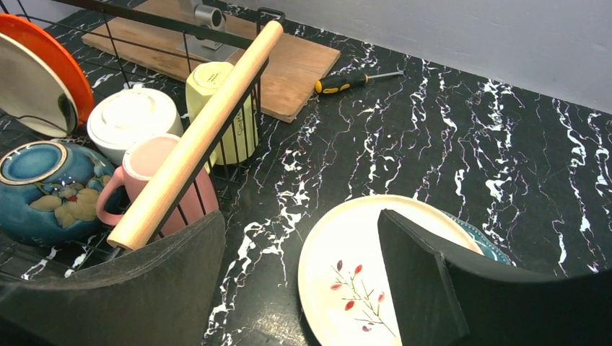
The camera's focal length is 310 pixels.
Operator: The wooden rod handle @ column 130, row 234 doesn't move. Which way, right or left, does the cream round plate @ column 345, row 295 need to travel in the image to reach it? Return JSON.
Robot: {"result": "left"}
Operator: Which way, up or down in the image, would the wooden rod handle @ column 130, row 234 have to slide to end up at the white cup @ column 134, row 114? Return JSON.
Robot: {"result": "up"}
Operator: Is the white cup @ column 134, row 114 found to the left or right of the cream round plate @ column 345, row 295 in this wrist-cam image? Return JSON.
Robot: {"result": "left"}
Operator: If the robot picked up the dish rack @ column 28, row 263, would it need to carry it left or right to reach the white cup @ column 134, row 114? Return JSON.
Robot: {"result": "right"}
Operator: The white cup @ column 134, row 114 is the goal: which vertical direction on screen gets the cream round plate @ column 345, row 295 there? Return JSON.
Robot: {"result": "up"}
Operator: Is the white cup @ column 134, row 114 located up or down from the dish rack @ column 28, row 263, as seen in the picture? Return JSON.
Robot: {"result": "up"}
Operator: Does the wooden rod handle @ column 130, row 234 exceed the width that fits between gripper fingers opened to 40mm? Return JSON.
Robot: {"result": false}
